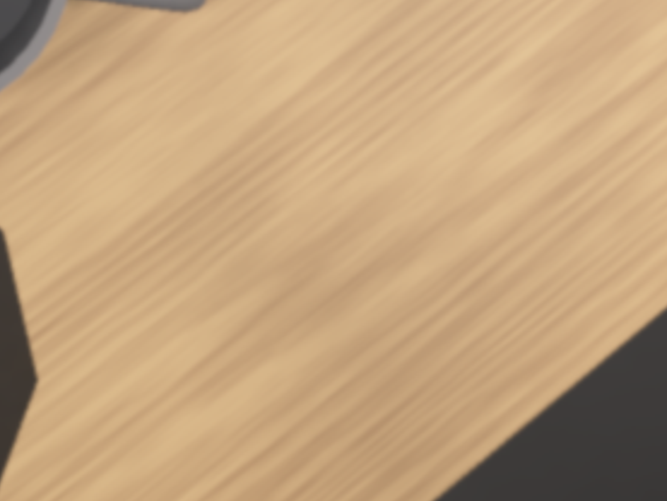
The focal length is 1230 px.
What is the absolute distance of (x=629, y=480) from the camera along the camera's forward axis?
83.1 centimetres

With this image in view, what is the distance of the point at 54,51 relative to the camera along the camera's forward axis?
368 millimetres

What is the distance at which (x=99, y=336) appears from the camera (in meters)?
0.392

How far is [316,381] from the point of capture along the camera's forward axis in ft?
1.360

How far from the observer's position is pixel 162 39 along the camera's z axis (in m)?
0.375

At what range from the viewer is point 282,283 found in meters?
0.404

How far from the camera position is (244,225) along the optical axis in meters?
0.396

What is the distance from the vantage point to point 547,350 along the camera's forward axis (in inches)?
17.13
